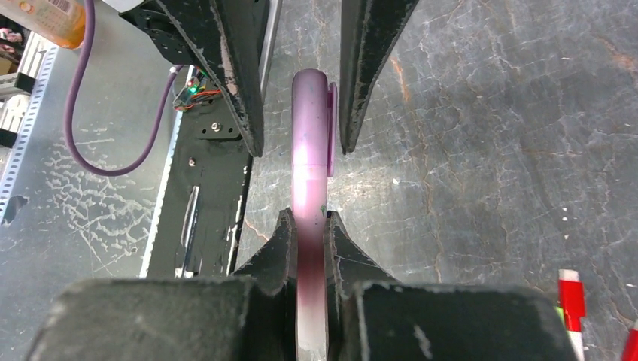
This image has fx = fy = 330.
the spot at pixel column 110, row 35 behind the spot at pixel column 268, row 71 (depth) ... 0.15 m
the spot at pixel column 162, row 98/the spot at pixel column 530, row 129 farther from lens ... the spot at pixel column 162, row 98
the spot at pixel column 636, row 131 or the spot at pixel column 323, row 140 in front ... the spot at pixel column 323, row 140
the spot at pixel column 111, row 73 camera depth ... 0.51 m
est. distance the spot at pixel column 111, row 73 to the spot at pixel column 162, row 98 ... 0.16 m
